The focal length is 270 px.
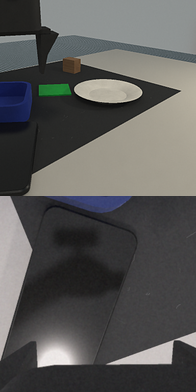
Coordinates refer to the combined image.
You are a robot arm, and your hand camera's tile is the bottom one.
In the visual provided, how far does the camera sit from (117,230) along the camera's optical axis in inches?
8.04

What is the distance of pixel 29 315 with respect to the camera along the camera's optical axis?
0.693 feet

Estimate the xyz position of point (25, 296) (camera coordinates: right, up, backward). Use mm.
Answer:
(-56, -2, -208)

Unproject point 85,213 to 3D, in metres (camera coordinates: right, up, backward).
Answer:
(-0.010, 0.061, -0.208)

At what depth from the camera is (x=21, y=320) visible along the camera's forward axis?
8.33 inches

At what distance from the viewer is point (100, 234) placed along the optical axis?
204mm

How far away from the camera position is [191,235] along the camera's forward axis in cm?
21.7

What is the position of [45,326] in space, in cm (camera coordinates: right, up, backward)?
(-4.2, -2.6, -21.4)

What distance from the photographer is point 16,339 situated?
21.4cm

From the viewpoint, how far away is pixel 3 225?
20.5cm

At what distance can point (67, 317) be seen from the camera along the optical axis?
214 millimetres

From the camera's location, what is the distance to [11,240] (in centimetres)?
20.8
